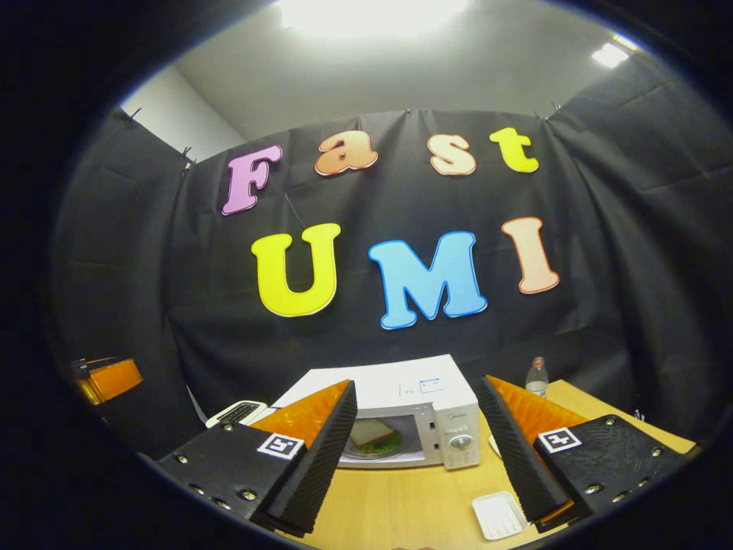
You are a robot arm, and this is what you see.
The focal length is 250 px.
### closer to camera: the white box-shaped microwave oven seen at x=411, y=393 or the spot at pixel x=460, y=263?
The white box-shaped microwave oven seen at x=411, y=393.

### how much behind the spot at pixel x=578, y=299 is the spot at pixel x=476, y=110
~16.6 centimeters.

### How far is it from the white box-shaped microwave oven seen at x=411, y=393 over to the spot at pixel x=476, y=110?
~126.8 centimeters.

